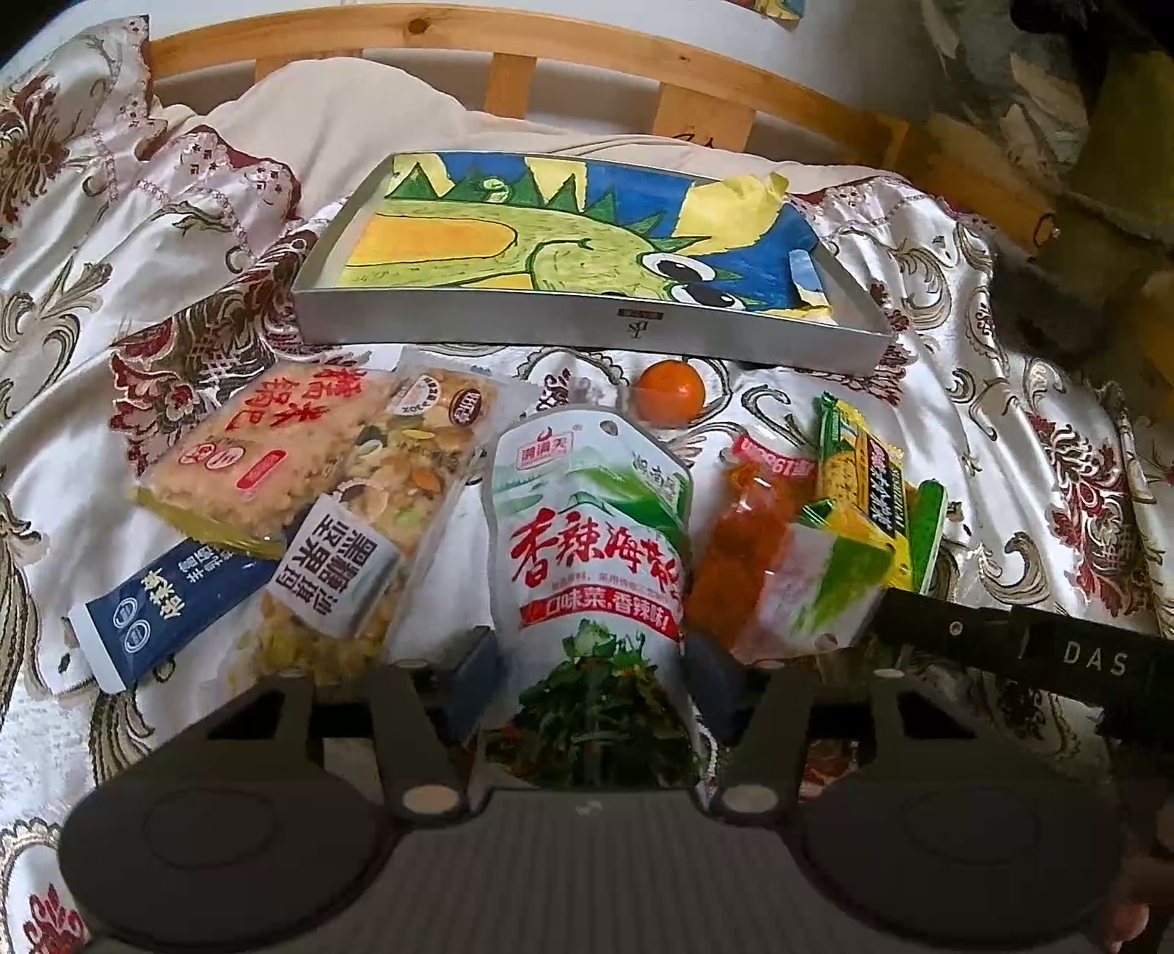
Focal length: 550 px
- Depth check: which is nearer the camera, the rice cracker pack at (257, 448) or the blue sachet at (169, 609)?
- Closer: the blue sachet
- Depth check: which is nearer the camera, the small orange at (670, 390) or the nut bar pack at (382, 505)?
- Closer: the nut bar pack
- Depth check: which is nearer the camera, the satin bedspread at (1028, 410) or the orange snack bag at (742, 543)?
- Closer: the orange snack bag
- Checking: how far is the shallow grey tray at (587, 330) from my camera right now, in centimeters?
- Roughly 27.6 cm from the viewpoint.
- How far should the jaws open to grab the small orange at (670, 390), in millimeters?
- Looks like 35 mm.
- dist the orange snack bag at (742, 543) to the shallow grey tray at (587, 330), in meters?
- 0.158 m
